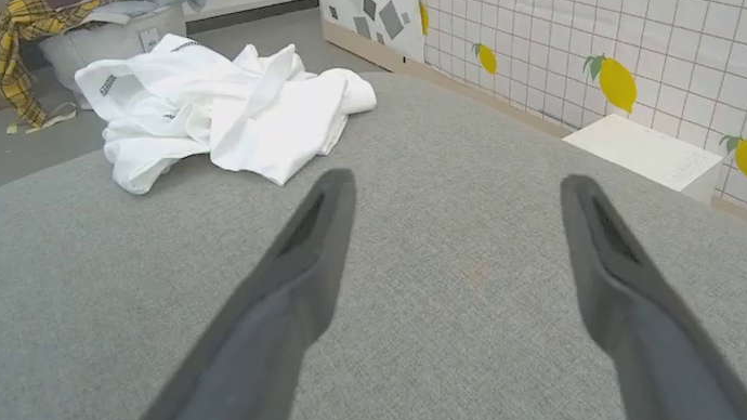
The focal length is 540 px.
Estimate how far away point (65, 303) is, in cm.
32.4
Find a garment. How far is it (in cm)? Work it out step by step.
Position in the image: (185, 101)
Edge pixels: (101, 117), (374, 100)
Span in the image = sqrt((374 - 101)^2 + (117 - 100)^2) = 274 px
True span: about 25.6 cm
Depth = focal length * true span / span in the image = 540 * 25.6 / 274 = 50.5 cm
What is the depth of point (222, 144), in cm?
43.1
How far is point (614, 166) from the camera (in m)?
0.48
